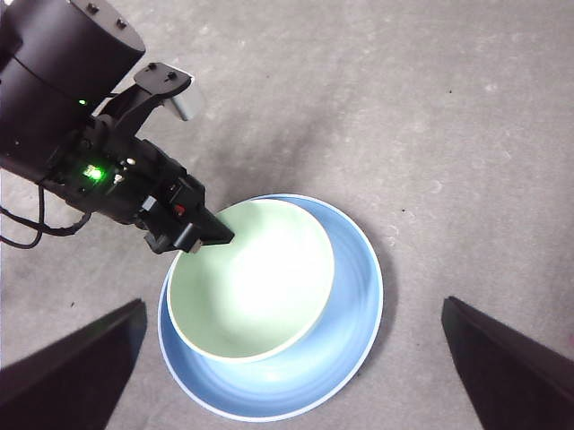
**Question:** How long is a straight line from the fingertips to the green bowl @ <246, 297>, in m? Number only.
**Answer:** 0.246

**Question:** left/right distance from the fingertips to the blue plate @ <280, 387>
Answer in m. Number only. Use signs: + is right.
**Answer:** -0.012

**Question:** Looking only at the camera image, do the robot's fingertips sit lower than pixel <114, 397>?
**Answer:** no

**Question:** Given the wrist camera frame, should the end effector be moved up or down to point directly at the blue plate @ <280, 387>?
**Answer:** down

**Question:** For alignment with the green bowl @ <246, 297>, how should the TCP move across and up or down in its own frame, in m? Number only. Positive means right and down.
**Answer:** -0.043, 0.129

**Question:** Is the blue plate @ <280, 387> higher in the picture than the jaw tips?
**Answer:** no

